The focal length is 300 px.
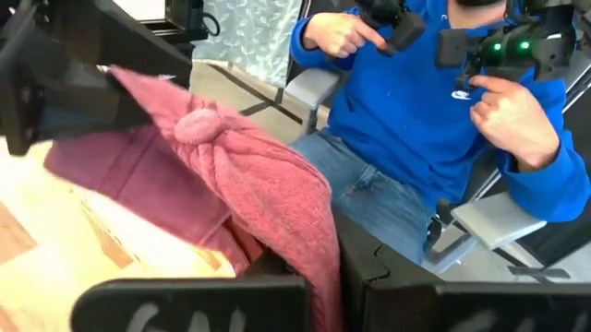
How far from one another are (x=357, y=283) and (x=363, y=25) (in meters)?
0.614

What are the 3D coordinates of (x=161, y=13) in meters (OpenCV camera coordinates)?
(-0.286, -0.326, 0.620)

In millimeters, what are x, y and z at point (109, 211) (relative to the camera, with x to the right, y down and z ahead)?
(-188, 43, 296)

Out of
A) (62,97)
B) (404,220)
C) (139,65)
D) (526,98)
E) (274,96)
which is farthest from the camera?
(274,96)

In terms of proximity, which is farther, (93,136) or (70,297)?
(70,297)

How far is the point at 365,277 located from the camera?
61 mm

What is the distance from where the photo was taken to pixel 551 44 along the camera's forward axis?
1.271 ft

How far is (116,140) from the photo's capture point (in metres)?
0.156

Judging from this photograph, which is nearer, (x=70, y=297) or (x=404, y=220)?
(x=70, y=297)

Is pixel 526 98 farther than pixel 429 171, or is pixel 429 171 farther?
pixel 429 171

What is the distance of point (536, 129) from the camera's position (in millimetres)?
461

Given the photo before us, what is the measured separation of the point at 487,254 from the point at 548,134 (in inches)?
57.62

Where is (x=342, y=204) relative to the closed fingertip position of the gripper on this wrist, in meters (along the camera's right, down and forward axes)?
(0.092, 0.062, 0.575)

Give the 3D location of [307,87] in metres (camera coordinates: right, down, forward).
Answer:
(0.026, -0.222, 0.810)

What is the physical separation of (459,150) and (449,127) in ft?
0.213

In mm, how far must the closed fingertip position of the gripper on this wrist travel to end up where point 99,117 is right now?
125

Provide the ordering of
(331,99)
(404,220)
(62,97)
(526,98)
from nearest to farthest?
(62,97)
(526,98)
(404,220)
(331,99)

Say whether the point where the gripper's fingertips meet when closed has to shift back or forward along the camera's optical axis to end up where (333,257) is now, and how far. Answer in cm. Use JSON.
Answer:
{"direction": "back", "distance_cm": 3.1}

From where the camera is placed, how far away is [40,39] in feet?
0.401

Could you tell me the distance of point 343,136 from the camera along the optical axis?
781mm

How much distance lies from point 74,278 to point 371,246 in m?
0.273

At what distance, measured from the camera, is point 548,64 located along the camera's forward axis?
1.280ft

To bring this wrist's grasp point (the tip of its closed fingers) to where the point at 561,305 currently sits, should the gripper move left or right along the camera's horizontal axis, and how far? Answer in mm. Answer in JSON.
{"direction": "right", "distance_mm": 22}

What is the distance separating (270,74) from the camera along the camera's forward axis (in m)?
2.340

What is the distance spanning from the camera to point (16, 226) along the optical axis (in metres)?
0.259

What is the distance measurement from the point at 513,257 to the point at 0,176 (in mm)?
2141

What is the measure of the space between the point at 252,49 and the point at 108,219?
2273 mm
